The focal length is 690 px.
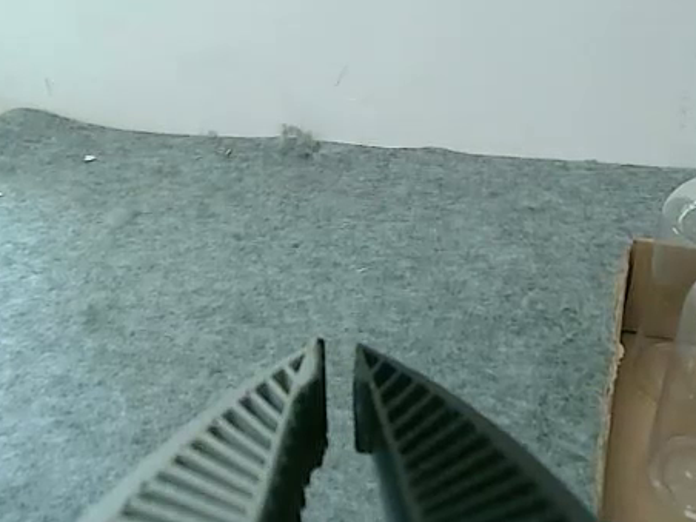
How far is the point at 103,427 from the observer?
0.324 m

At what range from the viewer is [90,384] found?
0.347 m

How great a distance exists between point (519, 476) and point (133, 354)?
0.996 feet

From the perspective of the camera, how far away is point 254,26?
1.782 ft

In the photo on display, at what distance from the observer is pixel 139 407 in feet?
1.094

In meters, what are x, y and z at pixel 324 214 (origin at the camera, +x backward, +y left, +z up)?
(-0.461, 0.016, 0.031)

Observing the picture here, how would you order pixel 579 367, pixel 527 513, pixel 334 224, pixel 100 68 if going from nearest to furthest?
pixel 527 513
pixel 579 367
pixel 334 224
pixel 100 68

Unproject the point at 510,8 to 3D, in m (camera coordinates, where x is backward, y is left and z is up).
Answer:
(-0.472, -0.113, 0.175)

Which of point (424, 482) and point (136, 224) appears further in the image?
point (136, 224)

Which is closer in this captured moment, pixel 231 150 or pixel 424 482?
pixel 424 482

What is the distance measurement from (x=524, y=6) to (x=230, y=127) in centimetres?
26.7

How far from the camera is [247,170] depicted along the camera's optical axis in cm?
51.6

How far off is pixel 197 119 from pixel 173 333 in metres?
0.286

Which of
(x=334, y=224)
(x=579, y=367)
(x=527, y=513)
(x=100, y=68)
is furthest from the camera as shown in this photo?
(x=100, y=68)

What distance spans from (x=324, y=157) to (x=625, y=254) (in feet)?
0.830

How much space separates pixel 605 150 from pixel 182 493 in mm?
484

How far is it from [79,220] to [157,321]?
0.128 m

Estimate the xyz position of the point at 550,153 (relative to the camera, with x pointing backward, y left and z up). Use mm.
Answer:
(-527, -157, 83)

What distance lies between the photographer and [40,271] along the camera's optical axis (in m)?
0.429

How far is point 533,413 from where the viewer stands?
0.317 metres

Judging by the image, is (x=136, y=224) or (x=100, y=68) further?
(x=100, y=68)

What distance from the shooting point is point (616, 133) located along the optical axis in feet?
1.646

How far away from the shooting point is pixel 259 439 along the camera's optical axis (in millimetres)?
104
